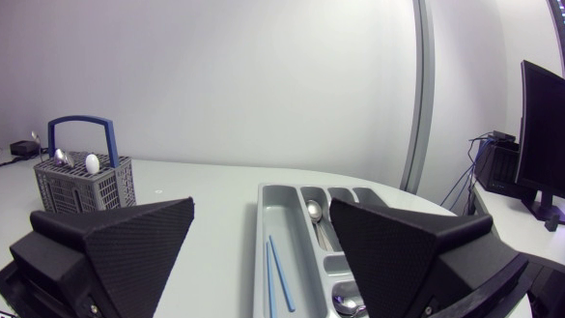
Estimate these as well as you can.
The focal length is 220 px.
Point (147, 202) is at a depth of forty-four centimetres.
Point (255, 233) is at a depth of forty-one centimetres.
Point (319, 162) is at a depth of eighty-six centimetres.
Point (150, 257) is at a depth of six centimetres.
